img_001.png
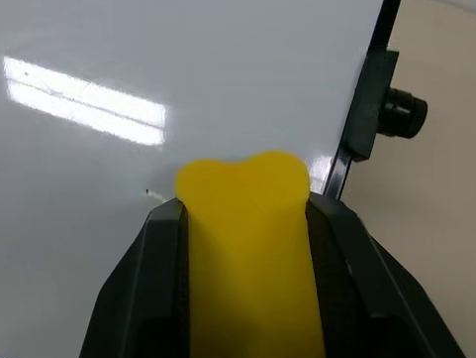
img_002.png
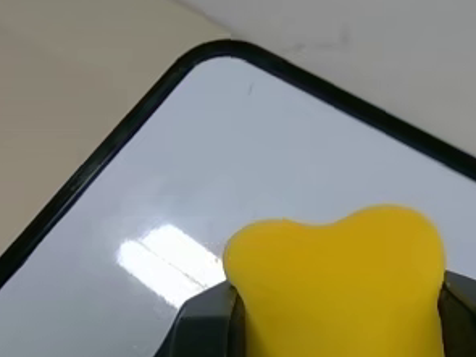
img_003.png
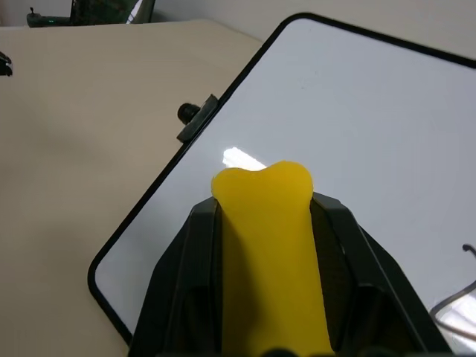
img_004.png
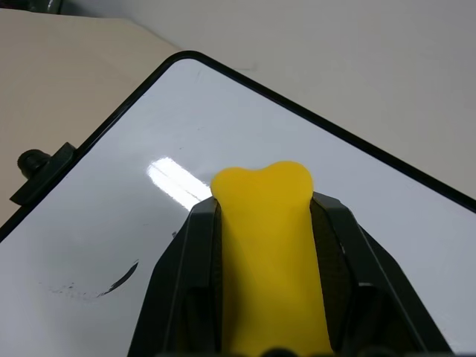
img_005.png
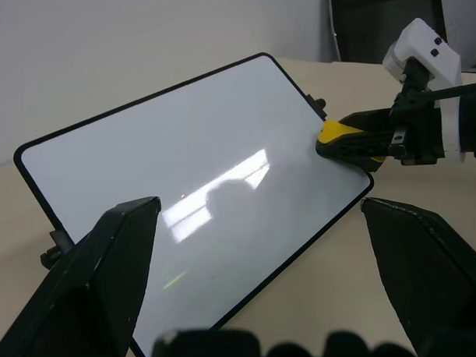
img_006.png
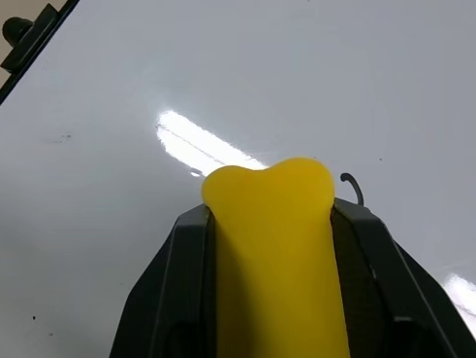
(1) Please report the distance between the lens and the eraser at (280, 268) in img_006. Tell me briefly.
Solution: It's about 9 centimetres away.
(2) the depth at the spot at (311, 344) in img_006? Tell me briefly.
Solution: 8 centimetres, roughly.
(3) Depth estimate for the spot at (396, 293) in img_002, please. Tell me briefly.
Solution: It's 9 centimetres away.
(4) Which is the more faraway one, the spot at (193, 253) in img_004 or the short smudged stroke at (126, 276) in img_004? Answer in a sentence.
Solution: My answer is the short smudged stroke at (126, 276) in img_004.
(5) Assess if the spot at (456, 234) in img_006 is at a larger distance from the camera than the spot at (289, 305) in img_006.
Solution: yes
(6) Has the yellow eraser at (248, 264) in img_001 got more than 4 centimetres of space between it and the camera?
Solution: yes
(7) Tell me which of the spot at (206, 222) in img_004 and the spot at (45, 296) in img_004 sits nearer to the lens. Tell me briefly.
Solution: Closer: the spot at (206, 222) in img_004
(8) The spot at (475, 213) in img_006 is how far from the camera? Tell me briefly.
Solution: Somewhere near 11 centimetres.
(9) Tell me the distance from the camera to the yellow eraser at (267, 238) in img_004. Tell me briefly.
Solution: Depth: 9 centimetres.
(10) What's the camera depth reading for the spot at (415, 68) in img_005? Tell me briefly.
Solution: About 24 centimetres.
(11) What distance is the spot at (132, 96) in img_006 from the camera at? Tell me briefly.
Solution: Looks like 14 centimetres.
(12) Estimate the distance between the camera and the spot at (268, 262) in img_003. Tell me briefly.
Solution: I'd say 9 centimetres.
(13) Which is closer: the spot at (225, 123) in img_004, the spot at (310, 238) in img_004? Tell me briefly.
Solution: I'd say the spot at (310, 238) in img_004.
